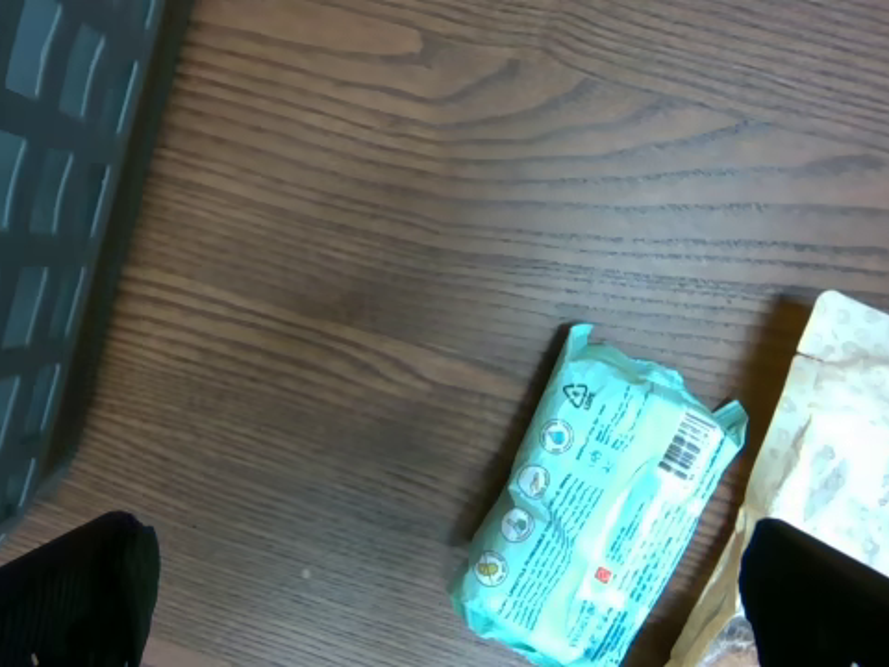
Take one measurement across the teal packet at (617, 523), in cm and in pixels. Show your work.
Physical span ≈ 7.2 cm
Opposite edges: (513, 468), (680, 557)
Span in pixels = √((680 − 513)² + (557 − 468)²) = 189 px
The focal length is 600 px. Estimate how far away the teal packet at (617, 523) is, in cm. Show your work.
Depth = focal length × physical span ÷ span in pixels = 600 × 7.2 ÷ 189 = 22.9 cm
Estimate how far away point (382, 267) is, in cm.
25.0
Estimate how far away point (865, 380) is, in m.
0.204
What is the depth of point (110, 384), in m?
0.262
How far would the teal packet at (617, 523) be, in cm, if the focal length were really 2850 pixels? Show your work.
Depth = focal length × physical span ÷ span in pixels = 2850 × 7.2 ÷ 189 = 108.6 cm
